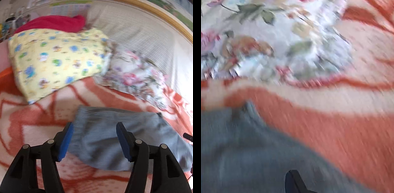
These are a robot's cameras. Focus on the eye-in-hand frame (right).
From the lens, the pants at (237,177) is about 17.9 cm away.
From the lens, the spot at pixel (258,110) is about 25.8 cm away.
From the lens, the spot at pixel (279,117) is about 24.6 cm away.
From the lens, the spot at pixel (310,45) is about 30.8 cm away.
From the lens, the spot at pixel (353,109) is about 24.7 cm away.
